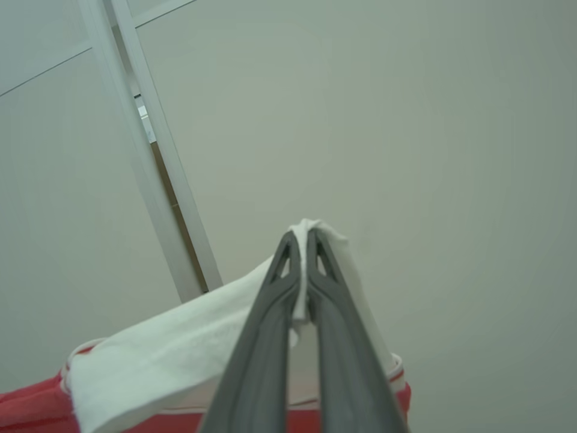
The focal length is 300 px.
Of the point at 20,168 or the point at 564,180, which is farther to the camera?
the point at 20,168

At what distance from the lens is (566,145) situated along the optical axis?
0.451 m

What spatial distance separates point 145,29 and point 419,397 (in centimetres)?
80.7

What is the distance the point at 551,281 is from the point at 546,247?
0.182 ft

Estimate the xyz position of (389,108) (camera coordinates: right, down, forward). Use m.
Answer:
(0.166, -0.177, 0.483)

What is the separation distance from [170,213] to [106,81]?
0.270 metres

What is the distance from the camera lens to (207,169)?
52.7cm

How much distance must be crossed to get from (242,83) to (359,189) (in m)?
0.272

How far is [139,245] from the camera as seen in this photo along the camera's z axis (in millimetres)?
548

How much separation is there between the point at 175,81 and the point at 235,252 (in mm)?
325

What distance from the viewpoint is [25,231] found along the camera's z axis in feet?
1.883

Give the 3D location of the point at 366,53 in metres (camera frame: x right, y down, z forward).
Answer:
(0.129, -0.270, 0.484)

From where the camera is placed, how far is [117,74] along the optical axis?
0.535m

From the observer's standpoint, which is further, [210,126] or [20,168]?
[20,168]

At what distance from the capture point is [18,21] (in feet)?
1.819

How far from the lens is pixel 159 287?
1.791 ft

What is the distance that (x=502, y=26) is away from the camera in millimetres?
458

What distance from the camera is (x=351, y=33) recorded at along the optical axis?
48.5cm

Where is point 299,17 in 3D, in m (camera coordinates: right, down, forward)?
(0.018, -0.338, 0.495)

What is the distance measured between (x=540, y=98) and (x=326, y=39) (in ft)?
1.173
